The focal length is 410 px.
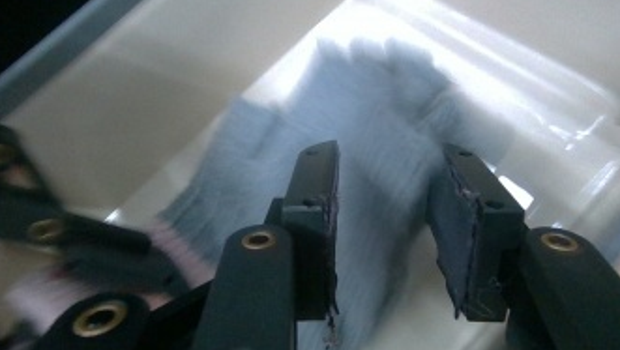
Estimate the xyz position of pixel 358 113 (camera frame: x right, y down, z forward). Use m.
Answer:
(0.024, -0.030, 0.197)

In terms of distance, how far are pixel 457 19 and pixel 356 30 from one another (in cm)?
5.6

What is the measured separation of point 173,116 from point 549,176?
0.185 meters

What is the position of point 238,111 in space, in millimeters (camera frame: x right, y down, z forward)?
(-38, -35, 224)

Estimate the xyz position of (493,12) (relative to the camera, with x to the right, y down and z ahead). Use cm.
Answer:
(9.0, -8.0, 19.0)

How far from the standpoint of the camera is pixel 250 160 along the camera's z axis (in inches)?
8.27

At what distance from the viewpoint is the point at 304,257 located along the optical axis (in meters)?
0.079

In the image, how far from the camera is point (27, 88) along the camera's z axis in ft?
0.563

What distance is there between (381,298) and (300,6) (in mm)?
160

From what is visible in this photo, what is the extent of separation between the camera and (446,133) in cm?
17.7

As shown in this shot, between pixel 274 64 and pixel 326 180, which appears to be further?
pixel 274 64

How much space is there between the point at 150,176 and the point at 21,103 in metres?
0.074

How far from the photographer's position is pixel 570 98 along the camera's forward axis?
0.571 ft

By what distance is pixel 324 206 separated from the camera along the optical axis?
0.077 m

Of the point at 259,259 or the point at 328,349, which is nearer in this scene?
the point at 259,259

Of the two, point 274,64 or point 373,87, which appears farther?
point 274,64

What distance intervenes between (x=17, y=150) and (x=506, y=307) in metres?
0.119

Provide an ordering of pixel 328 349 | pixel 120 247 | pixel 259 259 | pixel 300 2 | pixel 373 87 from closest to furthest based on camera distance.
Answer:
pixel 259 259 < pixel 120 247 < pixel 328 349 < pixel 373 87 < pixel 300 2

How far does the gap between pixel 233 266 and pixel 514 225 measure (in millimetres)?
50

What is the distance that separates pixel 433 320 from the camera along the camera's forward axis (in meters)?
0.159

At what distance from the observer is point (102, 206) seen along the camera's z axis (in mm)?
228

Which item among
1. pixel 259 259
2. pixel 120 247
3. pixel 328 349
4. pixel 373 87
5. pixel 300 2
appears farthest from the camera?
pixel 300 2

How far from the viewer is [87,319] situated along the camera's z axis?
6.0 centimetres
